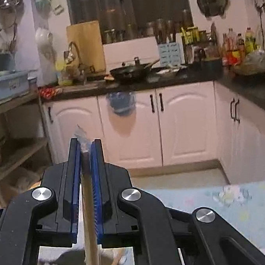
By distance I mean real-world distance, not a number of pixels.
The direct distance between point column 150, row 82 and point column 162, row 32 works out to 71 cm.
Between point column 118, row 48 and the white cabinets at pixel column 166, row 124, the one that lies farther from the camera is point column 118, row 48.
Point column 162, row 32 is at a depth of 203 cm.
Of point column 50, row 39 and point column 261, row 81, the one nearer the lens is point column 261, row 81.
From where the picture was taken, point column 150, row 82 is about 161 cm away.
